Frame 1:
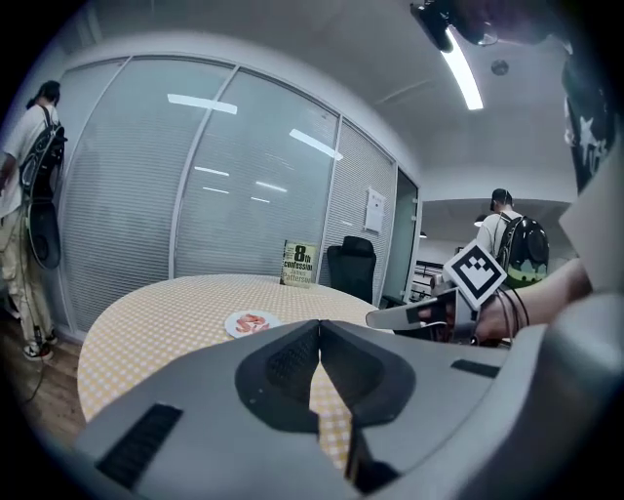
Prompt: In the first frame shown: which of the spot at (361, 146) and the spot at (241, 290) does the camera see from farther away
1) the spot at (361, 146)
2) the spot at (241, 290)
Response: 1) the spot at (361, 146)

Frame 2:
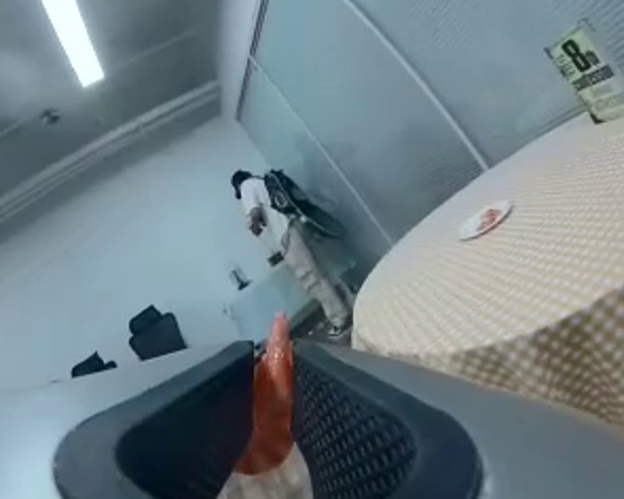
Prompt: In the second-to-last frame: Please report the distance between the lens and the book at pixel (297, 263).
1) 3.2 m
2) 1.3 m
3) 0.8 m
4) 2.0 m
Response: 3) 0.8 m

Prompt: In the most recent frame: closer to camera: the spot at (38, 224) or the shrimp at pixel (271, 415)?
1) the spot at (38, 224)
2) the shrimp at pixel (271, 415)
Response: 2) the shrimp at pixel (271, 415)

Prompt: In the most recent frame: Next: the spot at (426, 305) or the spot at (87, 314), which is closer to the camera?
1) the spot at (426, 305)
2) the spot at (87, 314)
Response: 1) the spot at (426, 305)

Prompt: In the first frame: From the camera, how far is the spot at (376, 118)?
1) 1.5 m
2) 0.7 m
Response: 1) 1.5 m

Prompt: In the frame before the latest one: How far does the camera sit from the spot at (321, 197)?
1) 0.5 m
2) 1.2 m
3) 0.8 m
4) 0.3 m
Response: 2) 1.2 m

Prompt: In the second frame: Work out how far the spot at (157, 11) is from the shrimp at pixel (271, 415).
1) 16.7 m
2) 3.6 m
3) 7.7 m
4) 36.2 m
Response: 2) 3.6 m

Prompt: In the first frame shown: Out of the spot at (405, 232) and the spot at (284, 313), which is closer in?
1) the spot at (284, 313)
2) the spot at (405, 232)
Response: 1) the spot at (284, 313)

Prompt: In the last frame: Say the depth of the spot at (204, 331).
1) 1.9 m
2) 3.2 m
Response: 2) 3.2 m

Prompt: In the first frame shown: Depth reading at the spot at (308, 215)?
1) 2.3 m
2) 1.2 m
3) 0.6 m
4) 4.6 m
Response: 2) 1.2 m

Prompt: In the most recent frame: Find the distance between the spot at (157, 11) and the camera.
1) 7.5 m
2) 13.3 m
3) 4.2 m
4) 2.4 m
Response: 4) 2.4 m

